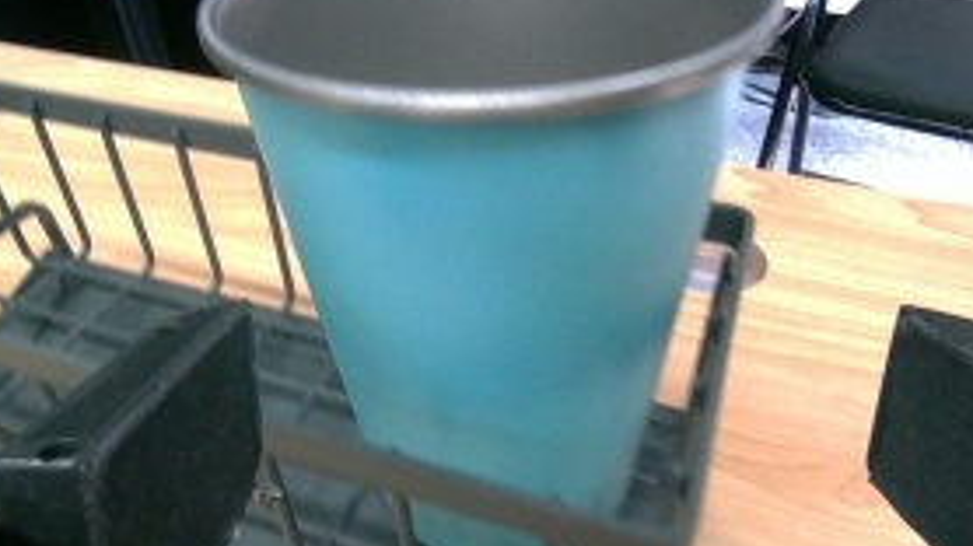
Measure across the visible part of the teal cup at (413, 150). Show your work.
Physical size ~ 6.8 cm
Opposite edges: (242, 94), (694, 242)
Size in the image = sqrt((694 - 242)**2 + (242 - 94)**2) = 476 px
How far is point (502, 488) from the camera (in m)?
0.113
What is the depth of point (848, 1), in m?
1.533
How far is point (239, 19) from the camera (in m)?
0.117
